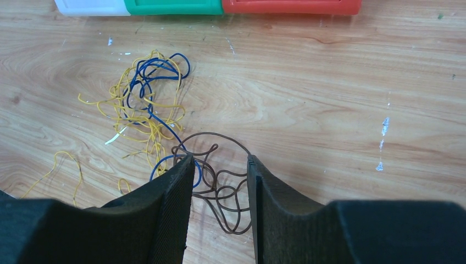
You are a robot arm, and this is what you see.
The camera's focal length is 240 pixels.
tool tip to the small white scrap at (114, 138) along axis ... 8.2 centimeters
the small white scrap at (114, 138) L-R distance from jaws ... left by 12.6 centimeters
